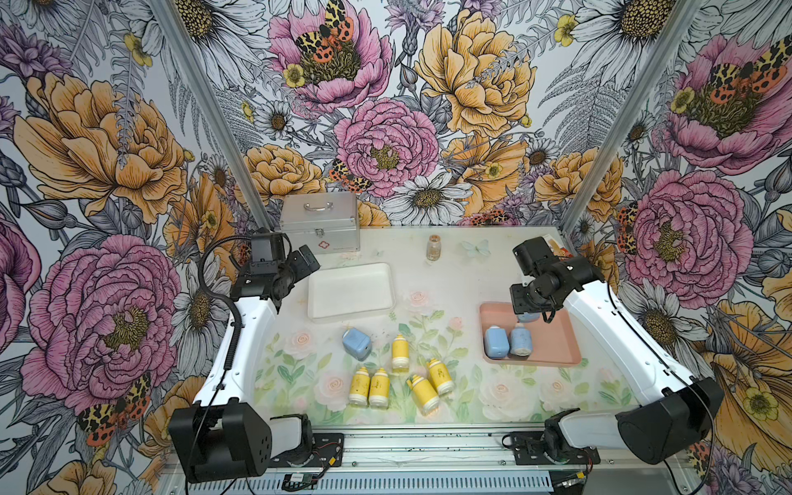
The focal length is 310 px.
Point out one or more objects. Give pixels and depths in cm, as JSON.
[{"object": "blue sharpener with white nozzle", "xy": [521, 341], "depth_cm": 84.9}, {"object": "white rectangular tray", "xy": [336, 293], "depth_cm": 103.7}, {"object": "small glass bottle brown cap", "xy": [433, 250], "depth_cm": 112.3}, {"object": "blue sharpener", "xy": [357, 343], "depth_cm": 85.3}]
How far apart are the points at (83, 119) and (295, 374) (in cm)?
70.7
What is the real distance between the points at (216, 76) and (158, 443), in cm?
92.4
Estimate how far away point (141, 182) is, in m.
0.672
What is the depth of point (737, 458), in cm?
63.9
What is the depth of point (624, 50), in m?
0.809
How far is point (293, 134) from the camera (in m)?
0.979
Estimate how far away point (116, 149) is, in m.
0.613
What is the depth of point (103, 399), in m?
0.589
